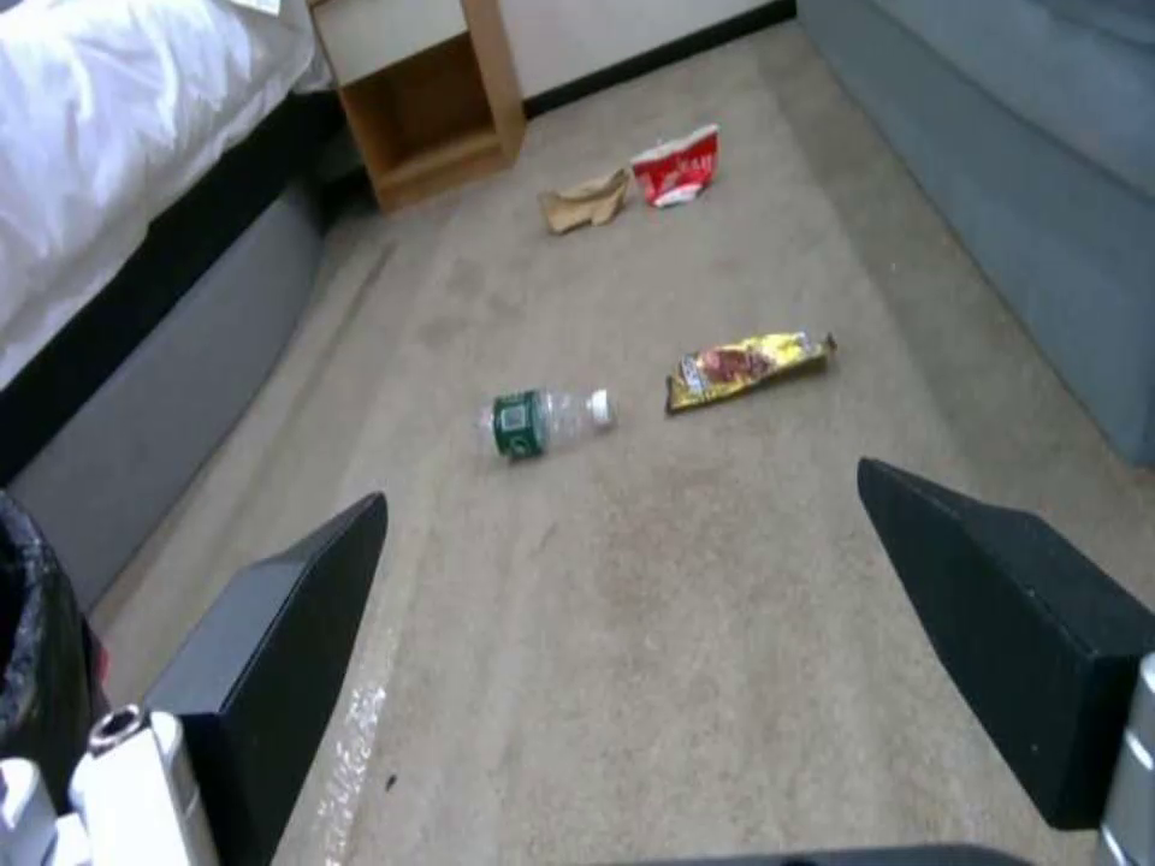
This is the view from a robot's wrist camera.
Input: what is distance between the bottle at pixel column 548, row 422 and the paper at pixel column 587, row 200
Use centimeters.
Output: 55.2 cm
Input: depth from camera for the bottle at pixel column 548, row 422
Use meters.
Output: 0.764 m
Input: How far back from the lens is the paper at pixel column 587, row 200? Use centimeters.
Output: 119.7 cm
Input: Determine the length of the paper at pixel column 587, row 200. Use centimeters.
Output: 17.1 cm
